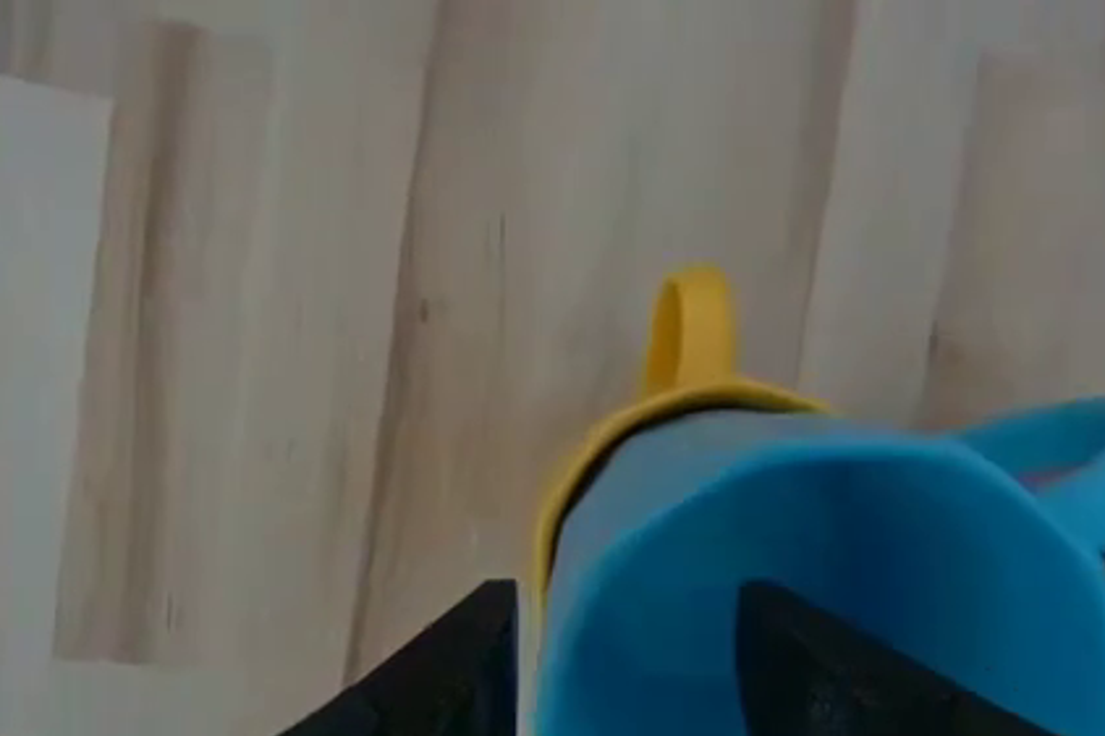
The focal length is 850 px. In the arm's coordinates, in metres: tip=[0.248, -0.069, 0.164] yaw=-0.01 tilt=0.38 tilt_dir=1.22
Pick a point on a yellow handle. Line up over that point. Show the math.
Yellow handle: at (695, 336)
Where the gripper would land: (527, 539)
Error right in the image ≈ 0.033 m
Error up in the image ≈ 0.054 m
Image right, in the arm's axes = (cos(yaw), sin(yaw)) = (cos(-0.01), sin(-0.01)) = (1.000, -0.010)
Image up, in the arm's axes = (-sin(yaw), cos(yaw)) = (0.010, 1.000)
Move = error right * image right + error up * image up = 0.033 * (1.000, -0.010) + 0.054 * (0.010, 1.000) = (0.034, 0.054) m
Goal = tip + move = (0.248, -0.069) + (0.034, 0.054) = (0.282, -0.015) m
Distance to move = sqrt(0.034^2 + 0.054^2) = 0.064 m
Lined up before moving (within 0.02 m)? 0.064 >= 0.02, so no
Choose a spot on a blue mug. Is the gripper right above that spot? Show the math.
Blue mug: at (938, 535)
Where the gripper would land: (527, 539)
Error right in the image ≈ 0.058 m
Error up in the image ≈ 0.010 m
Image right, in the arm's axes = (cos(yaw), sin(yaw)) = (cos(-0.01), sin(-0.01)) = (1.000, -0.010)
Image up, in the arm's axes = (-sin(yaw), cos(yaw)) = (0.010, 1.000)
Move = error right * image right + error up * image up = 0.058 * (1.000, -0.010) + 0.010 * (0.010, 1.000) = (0.058, 0.009) m
Goal = tip + move = (0.248, -0.069) + (0.058, 0.009) = (0.306, -0.060) m
Distance to move = sqrt(0.058^2 + 0.009^2) = 0.059 m
Lined up (within 0.02 m)? 0.059 >= 0.02, so no
